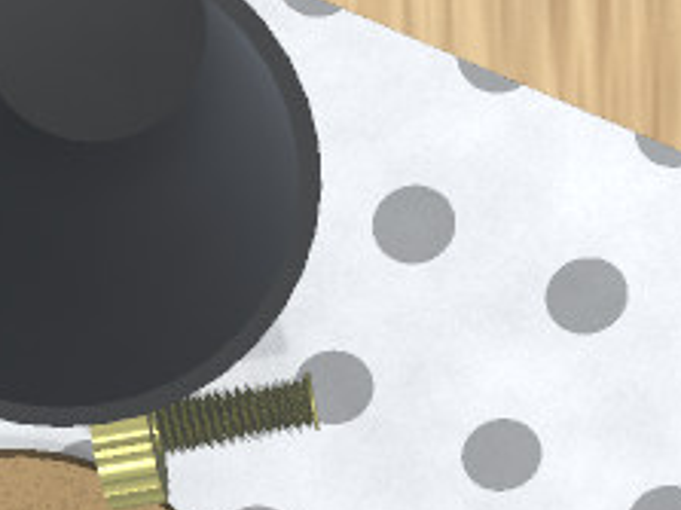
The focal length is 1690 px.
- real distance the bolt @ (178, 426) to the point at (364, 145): 6.5 centimetres.
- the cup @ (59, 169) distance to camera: 30.7 centimetres.
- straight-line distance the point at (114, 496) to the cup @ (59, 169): 6.4 centimetres.
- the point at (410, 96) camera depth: 32.9 centimetres.
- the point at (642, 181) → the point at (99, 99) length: 10.7 centimetres.
